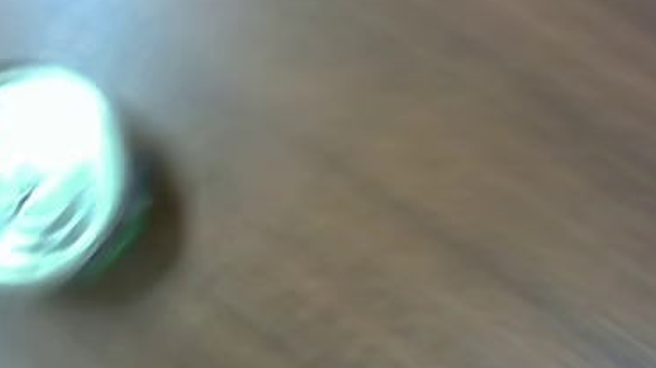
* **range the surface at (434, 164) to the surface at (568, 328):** 7.6 cm
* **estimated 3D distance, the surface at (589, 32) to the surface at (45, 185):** 19.8 cm
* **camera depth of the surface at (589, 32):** 22.3 cm
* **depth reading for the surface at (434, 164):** 21.8 cm
